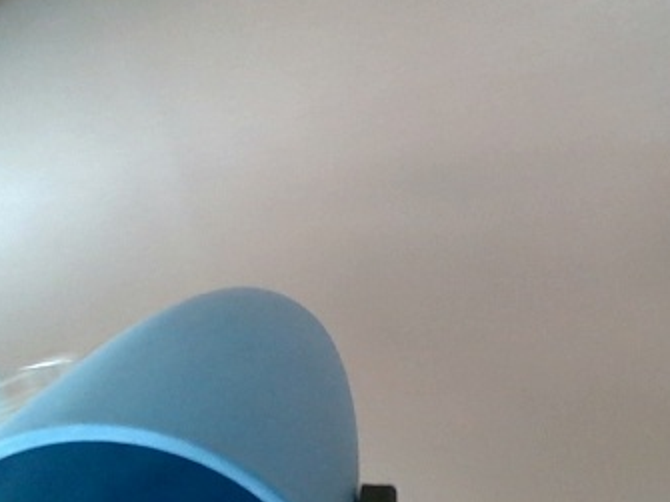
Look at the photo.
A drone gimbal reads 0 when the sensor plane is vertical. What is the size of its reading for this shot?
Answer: Around 39 deg
